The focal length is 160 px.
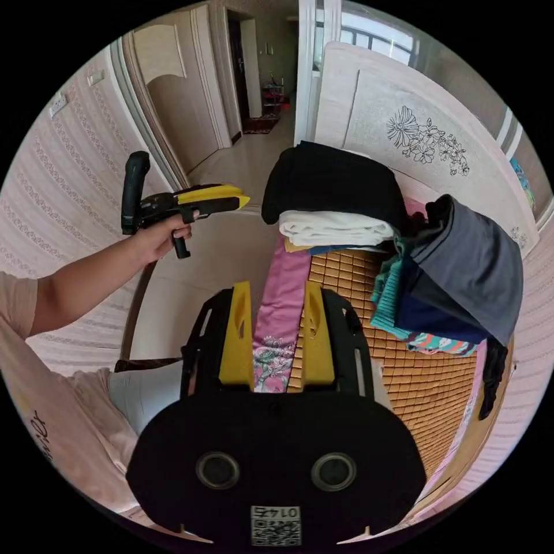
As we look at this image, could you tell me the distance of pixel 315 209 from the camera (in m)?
0.261

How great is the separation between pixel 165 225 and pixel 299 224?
22.4 cm

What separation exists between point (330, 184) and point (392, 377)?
1.479 ft

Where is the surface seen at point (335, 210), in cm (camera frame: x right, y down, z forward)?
(10.5, -12.7, 25.7)

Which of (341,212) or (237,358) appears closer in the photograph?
(237,358)

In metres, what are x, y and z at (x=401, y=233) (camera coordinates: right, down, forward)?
(0.248, -0.096, 0.253)

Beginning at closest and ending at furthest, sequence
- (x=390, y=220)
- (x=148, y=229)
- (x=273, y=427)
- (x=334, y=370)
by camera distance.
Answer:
1. (x=273, y=427)
2. (x=334, y=370)
3. (x=148, y=229)
4. (x=390, y=220)

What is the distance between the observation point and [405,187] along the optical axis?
0.418 metres

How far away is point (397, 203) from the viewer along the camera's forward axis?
25.0 centimetres

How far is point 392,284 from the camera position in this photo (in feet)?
0.801

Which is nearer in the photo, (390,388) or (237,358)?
(237,358)

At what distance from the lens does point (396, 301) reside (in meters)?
0.244

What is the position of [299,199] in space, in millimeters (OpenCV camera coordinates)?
(42, -148, 265)

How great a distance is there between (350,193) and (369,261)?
7.31 inches

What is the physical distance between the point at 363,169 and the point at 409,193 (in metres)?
0.362

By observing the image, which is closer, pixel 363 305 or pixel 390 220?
pixel 390 220

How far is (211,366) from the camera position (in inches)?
2.43

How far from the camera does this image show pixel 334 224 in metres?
0.272

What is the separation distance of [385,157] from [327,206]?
395 mm

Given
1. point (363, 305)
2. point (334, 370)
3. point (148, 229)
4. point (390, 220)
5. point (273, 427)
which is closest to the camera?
point (273, 427)

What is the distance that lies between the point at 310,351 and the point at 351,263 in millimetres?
362

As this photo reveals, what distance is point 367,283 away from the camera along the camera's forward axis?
1.164 feet

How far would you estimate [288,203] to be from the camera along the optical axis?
0.267 meters
